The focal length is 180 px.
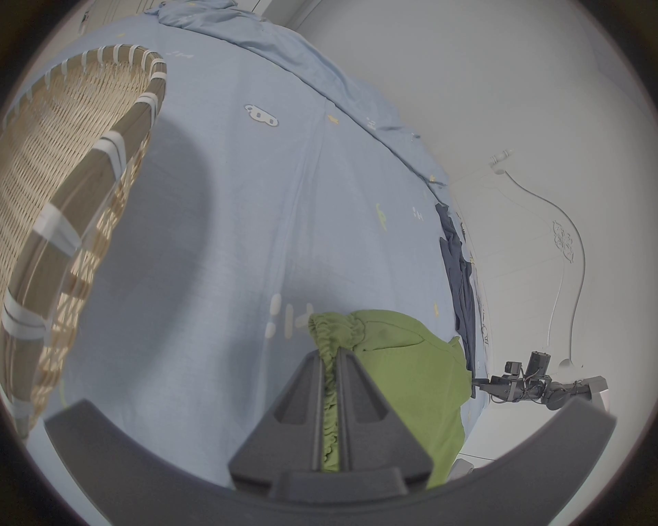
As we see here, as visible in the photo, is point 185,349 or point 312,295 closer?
point 185,349

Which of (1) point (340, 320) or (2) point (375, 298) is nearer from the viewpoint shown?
(1) point (340, 320)

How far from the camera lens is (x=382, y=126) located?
1.418 feet

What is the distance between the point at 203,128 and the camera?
12.7 cm

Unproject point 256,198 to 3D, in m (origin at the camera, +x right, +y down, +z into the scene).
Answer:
(-0.065, -0.057, 0.147)

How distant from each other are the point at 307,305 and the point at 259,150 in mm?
170

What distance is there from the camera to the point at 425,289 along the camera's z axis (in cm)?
31.9

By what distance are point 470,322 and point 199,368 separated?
2.424 ft

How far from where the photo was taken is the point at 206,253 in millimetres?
109

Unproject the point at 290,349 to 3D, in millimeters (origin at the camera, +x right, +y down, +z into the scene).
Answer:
(-30, 67, 127)

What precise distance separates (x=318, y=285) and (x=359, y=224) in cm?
11.4

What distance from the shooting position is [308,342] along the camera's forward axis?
13.9cm

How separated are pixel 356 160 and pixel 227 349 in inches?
13.40

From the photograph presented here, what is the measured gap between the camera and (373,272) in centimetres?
22.1

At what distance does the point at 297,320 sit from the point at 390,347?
0.307 feet

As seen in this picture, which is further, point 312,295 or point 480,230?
point 480,230

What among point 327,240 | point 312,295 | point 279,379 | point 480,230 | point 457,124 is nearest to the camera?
point 279,379

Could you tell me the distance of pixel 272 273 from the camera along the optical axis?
13.7 centimetres

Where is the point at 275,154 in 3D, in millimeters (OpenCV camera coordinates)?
(-61, -123, 177)

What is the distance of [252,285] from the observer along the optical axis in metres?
0.124

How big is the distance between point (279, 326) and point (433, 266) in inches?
15.25

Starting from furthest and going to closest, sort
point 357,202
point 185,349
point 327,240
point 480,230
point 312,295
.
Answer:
point 480,230, point 357,202, point 327,240, point 312,295, point 185,349

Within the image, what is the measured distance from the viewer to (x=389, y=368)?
0.495 ft
